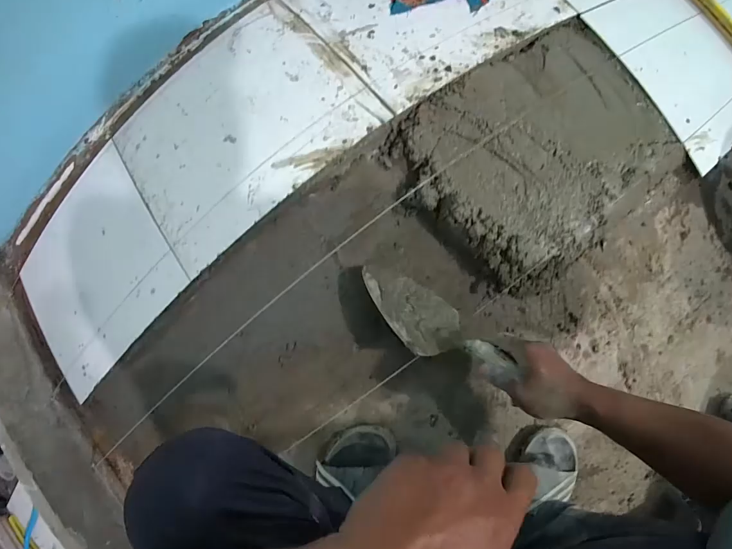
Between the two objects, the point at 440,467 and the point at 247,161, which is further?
the point at 247,161

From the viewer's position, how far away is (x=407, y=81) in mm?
542

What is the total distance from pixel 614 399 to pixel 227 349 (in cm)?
56.1

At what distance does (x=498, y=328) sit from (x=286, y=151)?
1.343 ft

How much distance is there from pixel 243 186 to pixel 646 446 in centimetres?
62.0

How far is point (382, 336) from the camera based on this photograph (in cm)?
59.8

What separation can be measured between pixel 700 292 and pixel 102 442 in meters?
1.21

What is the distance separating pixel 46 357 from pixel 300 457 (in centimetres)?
63.1

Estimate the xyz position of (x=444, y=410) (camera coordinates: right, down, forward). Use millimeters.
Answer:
(122, 210, 581)

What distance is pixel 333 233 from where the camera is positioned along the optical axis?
2.000ft

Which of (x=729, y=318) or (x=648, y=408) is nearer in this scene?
(x=648, y=408)

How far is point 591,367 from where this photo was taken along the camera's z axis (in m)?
0.55

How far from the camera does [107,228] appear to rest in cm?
60.4

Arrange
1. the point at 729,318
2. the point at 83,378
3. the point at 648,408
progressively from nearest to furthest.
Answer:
the point at 648,408 → the point at 729,318 → the point at 83,378

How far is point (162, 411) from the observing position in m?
0.64

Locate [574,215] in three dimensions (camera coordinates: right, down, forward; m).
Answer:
(0.300, -0.093, 0.518)

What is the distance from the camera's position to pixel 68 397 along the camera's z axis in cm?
67.1

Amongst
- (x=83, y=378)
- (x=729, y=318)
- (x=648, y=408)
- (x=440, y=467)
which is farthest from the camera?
(x=83, y=378)

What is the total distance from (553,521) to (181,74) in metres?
0.94

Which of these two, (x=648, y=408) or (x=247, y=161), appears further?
(x=247, y=161)

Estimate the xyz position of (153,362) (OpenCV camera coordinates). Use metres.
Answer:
(-0.374, 0.143, 0.613)

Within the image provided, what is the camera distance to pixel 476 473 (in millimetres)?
193

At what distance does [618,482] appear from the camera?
0.53 metres
